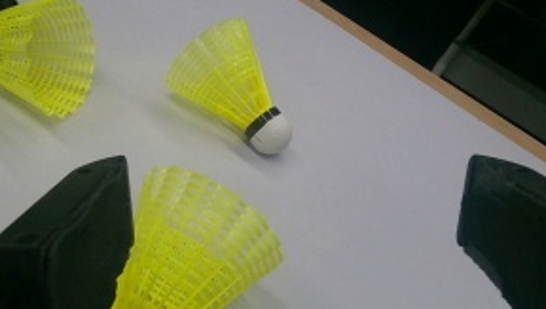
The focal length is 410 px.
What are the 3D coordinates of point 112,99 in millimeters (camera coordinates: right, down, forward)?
(-98, -34, 248)

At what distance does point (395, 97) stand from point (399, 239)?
0.18 metres

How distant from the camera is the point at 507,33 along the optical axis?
157.1cm

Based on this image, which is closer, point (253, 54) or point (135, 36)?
point (253, 54)

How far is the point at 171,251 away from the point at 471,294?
189 millimetres

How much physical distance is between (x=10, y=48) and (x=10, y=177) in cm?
6.7

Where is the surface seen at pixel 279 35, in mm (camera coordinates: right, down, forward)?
(6, -117, 402)

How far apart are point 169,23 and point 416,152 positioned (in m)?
0.23

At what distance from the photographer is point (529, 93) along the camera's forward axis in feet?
5.26

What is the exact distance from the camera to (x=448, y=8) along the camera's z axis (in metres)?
1.64

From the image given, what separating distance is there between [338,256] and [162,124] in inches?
5.08

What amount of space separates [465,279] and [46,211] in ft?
0.81

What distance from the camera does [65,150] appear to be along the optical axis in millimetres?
208

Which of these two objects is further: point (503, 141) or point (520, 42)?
point (520, 42)

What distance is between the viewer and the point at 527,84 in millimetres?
1599

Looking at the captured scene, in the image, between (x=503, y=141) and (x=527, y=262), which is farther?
(x=503, y=141)

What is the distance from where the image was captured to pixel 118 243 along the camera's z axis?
8.6cm

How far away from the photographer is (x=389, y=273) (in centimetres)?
23.2

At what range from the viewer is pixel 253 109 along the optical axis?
25.1 centimetres

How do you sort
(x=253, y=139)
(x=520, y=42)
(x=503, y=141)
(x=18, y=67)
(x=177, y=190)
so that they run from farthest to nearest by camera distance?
(x=520, y=42)
(x=503, y=141)
(x=253, y=139)
(x=18, y=67)
(x=177, y=190)

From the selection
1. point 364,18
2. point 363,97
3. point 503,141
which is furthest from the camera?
point 364,18

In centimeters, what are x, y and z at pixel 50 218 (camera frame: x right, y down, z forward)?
(-3.7, 1.1, 6.7)

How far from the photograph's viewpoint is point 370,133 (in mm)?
330
